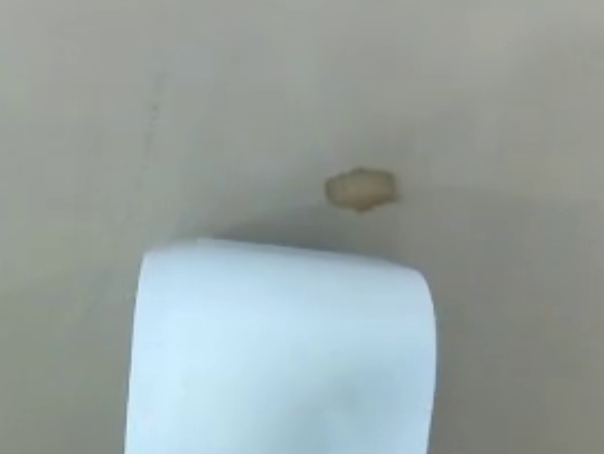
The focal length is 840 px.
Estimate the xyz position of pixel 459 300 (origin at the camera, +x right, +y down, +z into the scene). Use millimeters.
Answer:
(37, 17, 194)

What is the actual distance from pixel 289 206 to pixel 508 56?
64 millimetres

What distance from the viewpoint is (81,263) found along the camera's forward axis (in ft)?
0.617

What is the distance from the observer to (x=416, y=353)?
0.409 ft

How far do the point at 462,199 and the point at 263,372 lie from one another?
0.290 ft

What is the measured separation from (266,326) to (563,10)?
121 millimetres

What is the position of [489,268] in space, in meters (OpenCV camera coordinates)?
(0.044, 0.009, 0.194)

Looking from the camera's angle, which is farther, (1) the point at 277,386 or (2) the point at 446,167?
(2) the point at 446,167

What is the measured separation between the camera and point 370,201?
0.192 meters

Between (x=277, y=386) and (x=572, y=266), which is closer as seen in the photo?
(x=277, y=386)

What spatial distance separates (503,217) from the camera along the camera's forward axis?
0.194 m

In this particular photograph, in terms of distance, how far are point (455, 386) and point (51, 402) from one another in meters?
0.096

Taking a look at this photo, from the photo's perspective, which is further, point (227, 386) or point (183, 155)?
point (183, 155)

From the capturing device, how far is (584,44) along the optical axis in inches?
7.68

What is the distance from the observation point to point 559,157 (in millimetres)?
195

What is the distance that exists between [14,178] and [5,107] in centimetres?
1.7

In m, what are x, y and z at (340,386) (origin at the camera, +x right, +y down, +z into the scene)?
(0.006, 0.023, 0.122)

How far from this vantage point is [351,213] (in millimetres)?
192

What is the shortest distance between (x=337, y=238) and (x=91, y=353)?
0.063 m

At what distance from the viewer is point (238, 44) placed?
0.190 m

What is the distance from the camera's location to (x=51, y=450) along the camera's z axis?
188 mm
